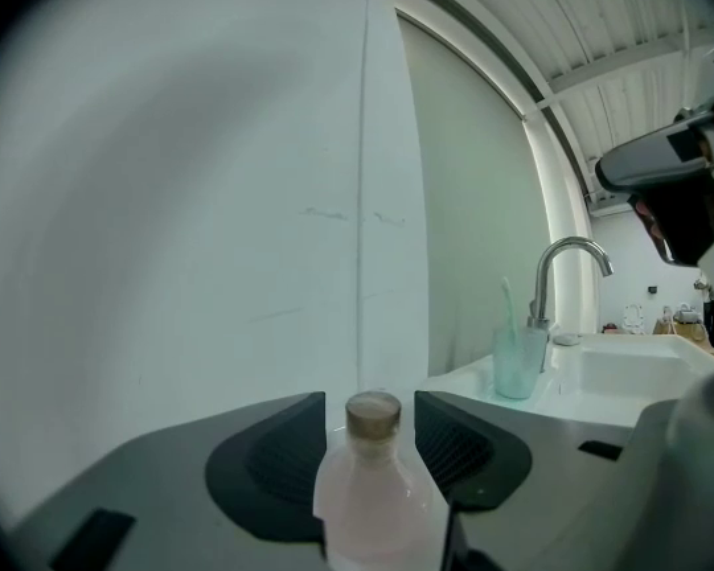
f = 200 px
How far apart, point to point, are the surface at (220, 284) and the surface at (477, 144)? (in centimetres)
~99.3 cm.
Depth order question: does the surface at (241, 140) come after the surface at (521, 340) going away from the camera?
Nope.
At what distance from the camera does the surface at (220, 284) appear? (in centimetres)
~15.2 cm.
